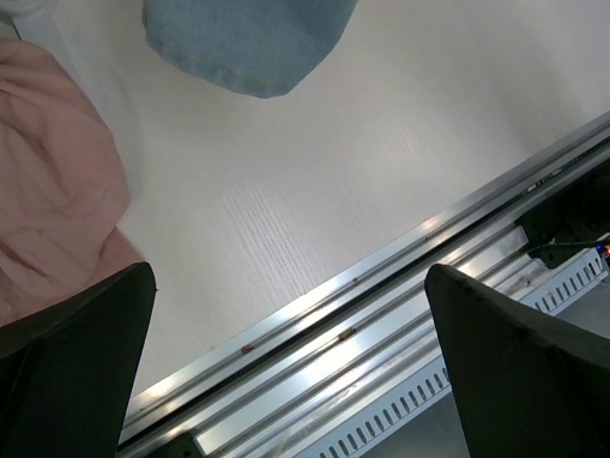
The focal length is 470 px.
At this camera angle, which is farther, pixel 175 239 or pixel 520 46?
pixel 520 46

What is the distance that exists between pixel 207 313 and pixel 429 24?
1.264 feet

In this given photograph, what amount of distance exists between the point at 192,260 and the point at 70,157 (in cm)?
15.5

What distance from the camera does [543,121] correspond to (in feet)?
1.764

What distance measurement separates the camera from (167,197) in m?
0.437

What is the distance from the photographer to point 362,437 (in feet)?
1.570

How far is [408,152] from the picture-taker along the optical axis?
496mm

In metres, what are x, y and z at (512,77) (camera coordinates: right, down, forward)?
(0.237, -0.174, 0.529)

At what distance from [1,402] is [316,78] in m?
0.443

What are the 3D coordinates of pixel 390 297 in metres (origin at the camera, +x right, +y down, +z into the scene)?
(0.088, 0.071, 0.488)

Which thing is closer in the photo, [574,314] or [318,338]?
[318,338]

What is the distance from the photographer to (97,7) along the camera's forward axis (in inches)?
16.65

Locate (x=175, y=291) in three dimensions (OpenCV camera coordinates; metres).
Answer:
(-0.121, 0.059, 0.438)

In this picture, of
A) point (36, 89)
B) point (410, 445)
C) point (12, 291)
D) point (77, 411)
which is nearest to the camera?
point (77, 411)

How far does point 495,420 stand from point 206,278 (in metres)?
0.367

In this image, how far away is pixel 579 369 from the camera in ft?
0.237

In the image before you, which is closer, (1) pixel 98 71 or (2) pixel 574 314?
(1) pixel 98 71

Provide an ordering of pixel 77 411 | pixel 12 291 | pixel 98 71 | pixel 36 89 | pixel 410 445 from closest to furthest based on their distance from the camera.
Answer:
pixel 77 411, pixel 36 89, pixel 12 291, pixel 98 71, pixel 410 445

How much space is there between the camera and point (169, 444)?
42.9 cm

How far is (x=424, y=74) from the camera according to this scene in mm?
502

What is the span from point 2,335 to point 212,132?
0.377m

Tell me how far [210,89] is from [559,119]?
1.317 feet

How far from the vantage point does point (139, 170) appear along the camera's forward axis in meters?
0.431
